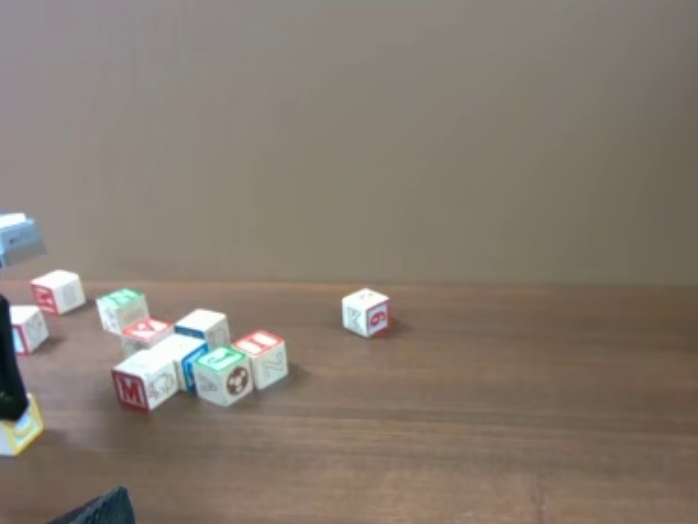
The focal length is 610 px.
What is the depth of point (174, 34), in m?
0.542
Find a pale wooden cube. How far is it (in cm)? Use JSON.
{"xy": [60, 296], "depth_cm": 56.1}
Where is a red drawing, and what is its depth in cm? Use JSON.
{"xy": [130, 388], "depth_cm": 42.8}
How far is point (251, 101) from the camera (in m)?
0.567
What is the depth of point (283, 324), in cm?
54.8
